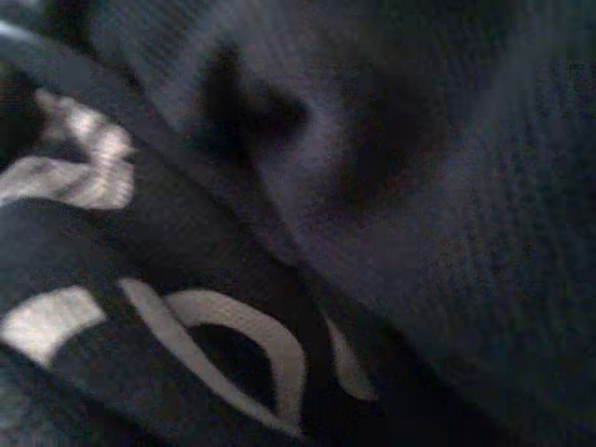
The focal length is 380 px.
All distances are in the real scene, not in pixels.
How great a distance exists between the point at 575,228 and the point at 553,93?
1.8 cm

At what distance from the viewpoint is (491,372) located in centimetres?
6.2

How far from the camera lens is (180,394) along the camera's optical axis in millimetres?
61

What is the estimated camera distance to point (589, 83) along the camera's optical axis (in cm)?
4.4

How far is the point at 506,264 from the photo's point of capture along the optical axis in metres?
0.05

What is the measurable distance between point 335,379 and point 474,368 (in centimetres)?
2.7

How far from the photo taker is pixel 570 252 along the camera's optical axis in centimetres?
5.0

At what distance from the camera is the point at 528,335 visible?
0.185 feet

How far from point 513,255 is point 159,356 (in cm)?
5.7

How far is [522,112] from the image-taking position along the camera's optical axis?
0.161 ft

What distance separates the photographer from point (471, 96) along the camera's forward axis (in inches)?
2.11

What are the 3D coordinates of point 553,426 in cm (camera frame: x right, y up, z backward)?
(4.3, -3.5, -6.4)

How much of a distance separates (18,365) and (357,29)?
0.07m

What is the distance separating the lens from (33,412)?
2.14 inches

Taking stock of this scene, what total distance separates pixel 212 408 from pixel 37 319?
31 millimetres

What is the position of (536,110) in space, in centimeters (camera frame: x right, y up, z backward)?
(3.1, 1.4, -4.8)

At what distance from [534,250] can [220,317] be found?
52mm

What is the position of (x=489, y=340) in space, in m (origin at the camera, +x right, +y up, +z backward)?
(0.031, -0.019, -0.060)
